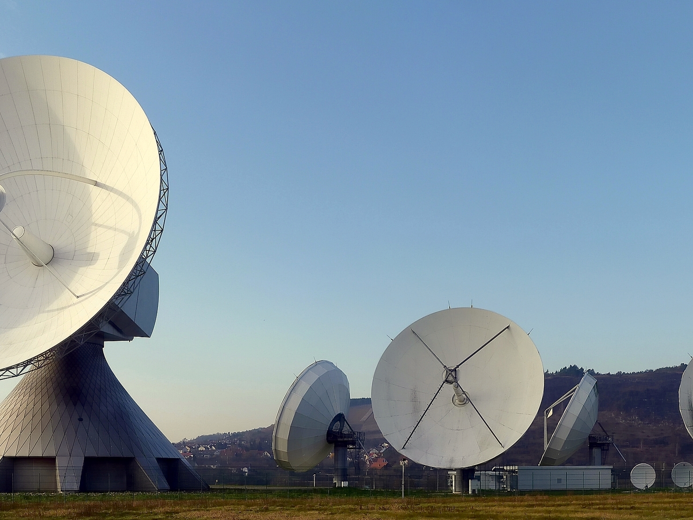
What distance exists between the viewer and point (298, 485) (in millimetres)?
75407

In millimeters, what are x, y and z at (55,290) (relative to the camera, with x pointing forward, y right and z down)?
(42654, -14208, 1463)

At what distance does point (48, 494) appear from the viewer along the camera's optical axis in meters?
49.6

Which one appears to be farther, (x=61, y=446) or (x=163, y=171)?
(x=61, y=446)

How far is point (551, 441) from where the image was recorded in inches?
2545

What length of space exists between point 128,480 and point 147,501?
10299 millimetres

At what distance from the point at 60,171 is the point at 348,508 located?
2196 centimetres

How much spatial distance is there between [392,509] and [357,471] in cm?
3220

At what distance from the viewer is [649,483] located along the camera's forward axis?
68.5 meters

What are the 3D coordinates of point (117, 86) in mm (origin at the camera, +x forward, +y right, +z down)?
(43253, -11319, -8575)

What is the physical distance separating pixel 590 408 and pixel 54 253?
40.9m

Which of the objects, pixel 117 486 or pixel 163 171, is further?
pixel 117 486

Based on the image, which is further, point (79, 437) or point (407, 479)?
point (407, 479)

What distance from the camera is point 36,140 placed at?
44.7m

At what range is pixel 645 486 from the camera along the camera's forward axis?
67344 mm

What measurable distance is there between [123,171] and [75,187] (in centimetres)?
326

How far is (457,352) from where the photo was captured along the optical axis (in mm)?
54557

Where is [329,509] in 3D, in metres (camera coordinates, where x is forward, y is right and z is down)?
(41.44, -0.80, 11.69)

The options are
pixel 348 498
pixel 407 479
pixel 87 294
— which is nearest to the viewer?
pixel 87 294

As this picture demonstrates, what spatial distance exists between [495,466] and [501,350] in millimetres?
16164

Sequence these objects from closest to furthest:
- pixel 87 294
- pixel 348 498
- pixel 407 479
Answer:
pixel 87 294 < pixel 348 498 < pixel 407 479

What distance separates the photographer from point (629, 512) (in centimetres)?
3957

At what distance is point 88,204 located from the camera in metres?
44.0
